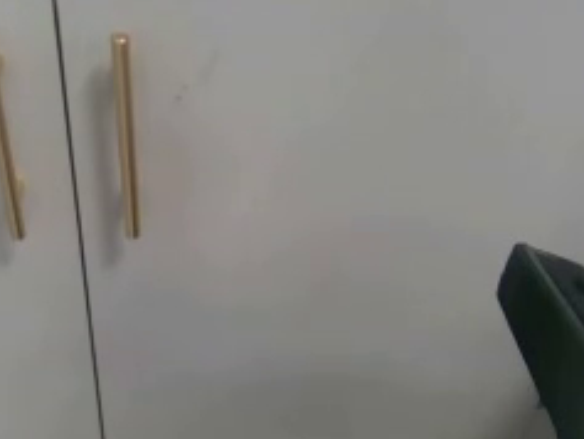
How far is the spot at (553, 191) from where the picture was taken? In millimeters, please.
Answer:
It's roughly 627 millimeters from the lens.
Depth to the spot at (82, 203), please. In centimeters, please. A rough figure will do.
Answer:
I'd say 56 centimeters.
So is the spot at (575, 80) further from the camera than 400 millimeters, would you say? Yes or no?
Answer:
yes
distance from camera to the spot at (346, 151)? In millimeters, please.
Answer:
Around 573 millimeters.
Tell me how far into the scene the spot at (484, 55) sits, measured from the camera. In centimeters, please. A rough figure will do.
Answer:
About 54 centimeters from the camera.
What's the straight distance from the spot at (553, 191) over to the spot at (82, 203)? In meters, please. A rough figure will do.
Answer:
approx 0.35 meters
